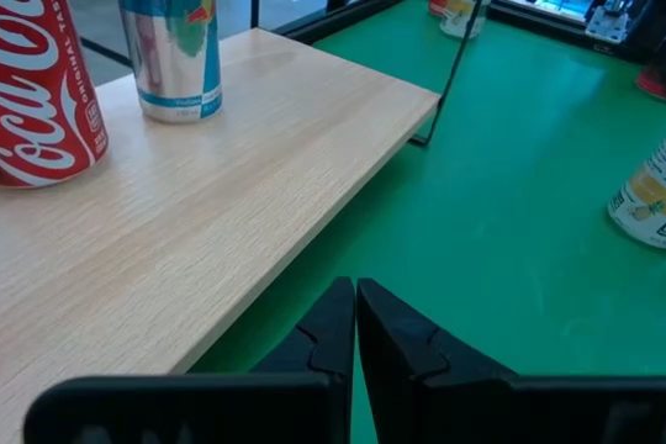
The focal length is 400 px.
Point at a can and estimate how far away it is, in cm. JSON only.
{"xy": [169, 25], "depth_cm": 21.4}
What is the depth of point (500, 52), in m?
0.565
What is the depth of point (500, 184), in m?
0.342
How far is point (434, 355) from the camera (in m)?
0.064
